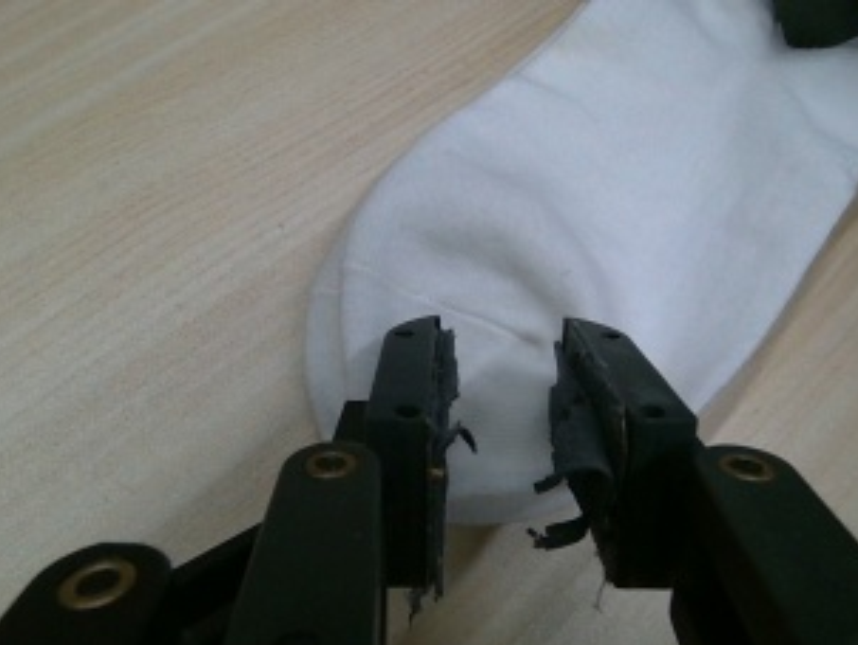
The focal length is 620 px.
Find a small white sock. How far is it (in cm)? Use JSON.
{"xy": [623, 197], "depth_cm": 13.5}
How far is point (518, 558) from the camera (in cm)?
11.2
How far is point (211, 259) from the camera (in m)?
0.12
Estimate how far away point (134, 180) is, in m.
0.13
